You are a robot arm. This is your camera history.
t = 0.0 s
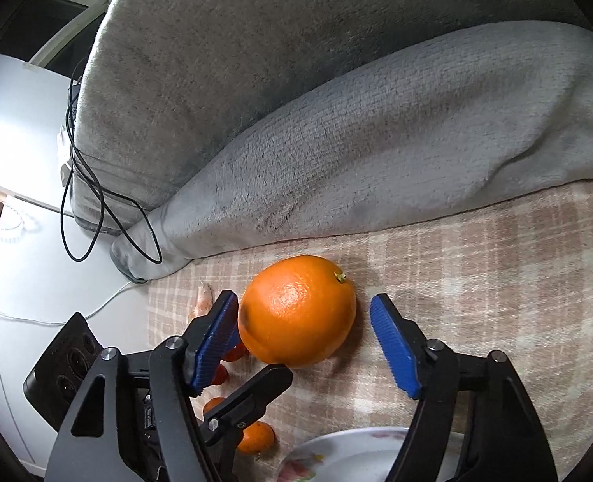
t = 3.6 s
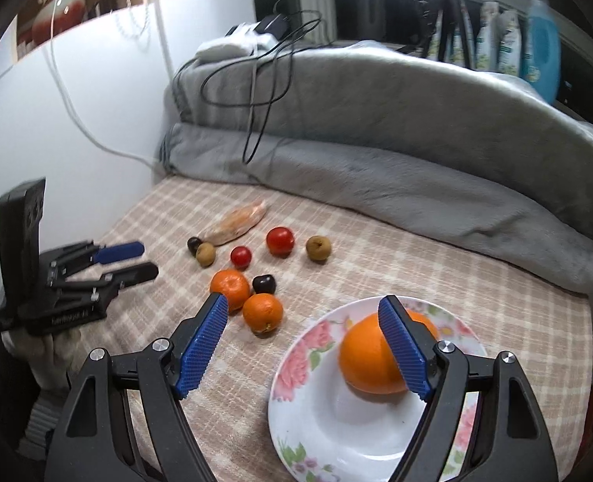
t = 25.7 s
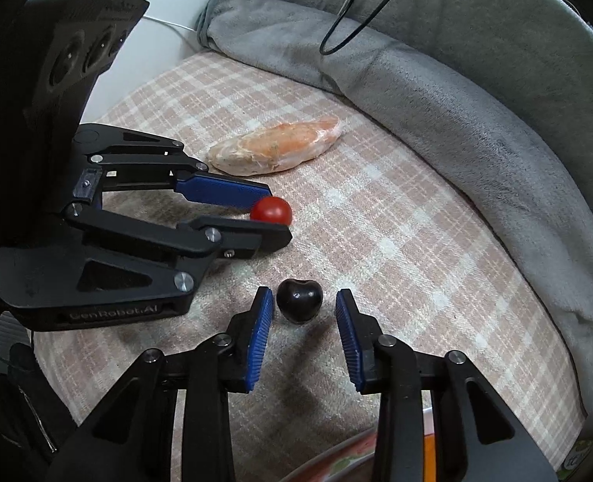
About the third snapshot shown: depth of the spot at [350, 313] 3.8 inches
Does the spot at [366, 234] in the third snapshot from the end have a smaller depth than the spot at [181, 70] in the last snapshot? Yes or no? yes
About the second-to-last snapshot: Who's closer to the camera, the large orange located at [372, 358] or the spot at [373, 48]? the large orange located at [372, 358]
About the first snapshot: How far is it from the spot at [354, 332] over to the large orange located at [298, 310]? 2.2 inches
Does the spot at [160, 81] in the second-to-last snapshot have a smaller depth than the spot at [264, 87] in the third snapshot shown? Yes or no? no
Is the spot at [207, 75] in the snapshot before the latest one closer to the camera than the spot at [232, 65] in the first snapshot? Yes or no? no
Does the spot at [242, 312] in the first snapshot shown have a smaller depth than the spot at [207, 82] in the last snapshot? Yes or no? yes
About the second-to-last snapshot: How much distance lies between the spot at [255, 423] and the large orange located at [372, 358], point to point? 4.5 inches
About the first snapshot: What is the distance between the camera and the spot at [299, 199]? 5.7 inches
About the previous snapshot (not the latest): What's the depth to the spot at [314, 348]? 6.9 inches
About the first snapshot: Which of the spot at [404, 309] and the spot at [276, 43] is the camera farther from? the spot at [404, 309]
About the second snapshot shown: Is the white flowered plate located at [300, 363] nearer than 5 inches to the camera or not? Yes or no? no
